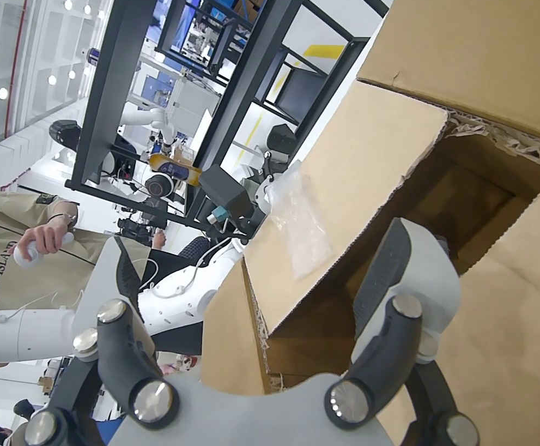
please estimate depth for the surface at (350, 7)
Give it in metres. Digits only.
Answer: 1.776
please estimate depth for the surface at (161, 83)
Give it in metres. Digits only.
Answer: 3.220
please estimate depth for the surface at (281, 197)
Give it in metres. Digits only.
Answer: 0.289
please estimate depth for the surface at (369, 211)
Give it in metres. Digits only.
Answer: 0.179
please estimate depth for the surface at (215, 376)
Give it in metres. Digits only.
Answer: 0.285
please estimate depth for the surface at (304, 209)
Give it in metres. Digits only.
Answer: 0.246
